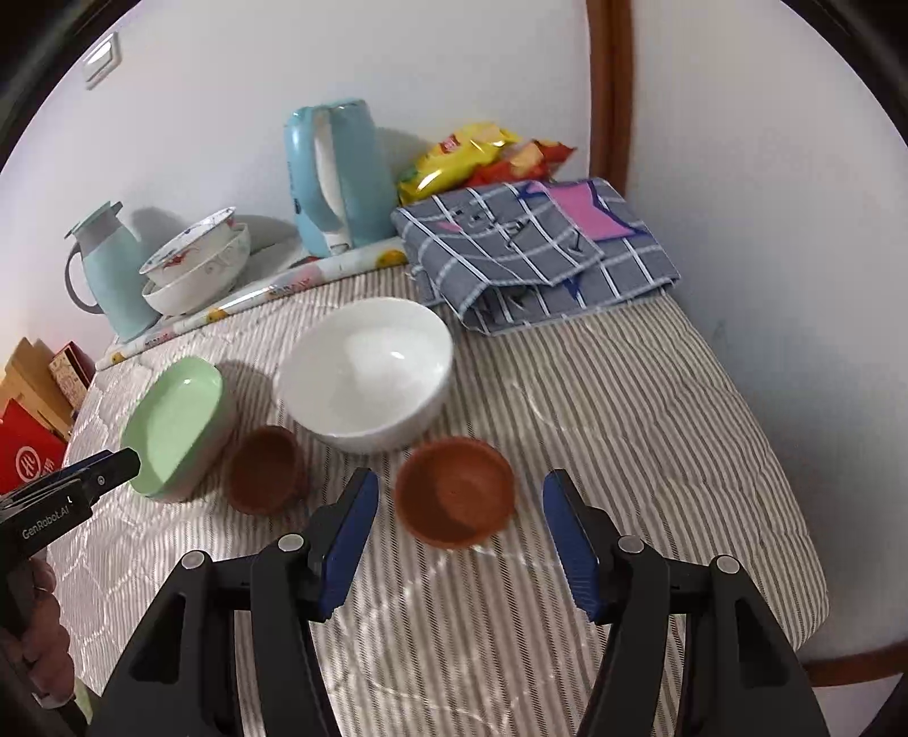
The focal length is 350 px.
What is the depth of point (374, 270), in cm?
38.9
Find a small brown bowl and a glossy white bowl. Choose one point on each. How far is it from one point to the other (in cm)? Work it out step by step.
Small brown bowl: at (454, 491), depth ≈ 21.5 cm
Glossy white bowl: at (369, 372), depth ≈ 26.6 cm
Offset across the image ≈ 10.3 cm
Depth offset = 26.6 - 21.5 = 5.1 cm
Distance = √(offset across the image² + depth offset²) = √(10.3² + 5.1²) = 11.5 cm
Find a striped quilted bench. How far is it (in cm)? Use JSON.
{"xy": [625, 426], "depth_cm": 24.1}
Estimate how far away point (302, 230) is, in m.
0.39
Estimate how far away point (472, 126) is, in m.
0.39
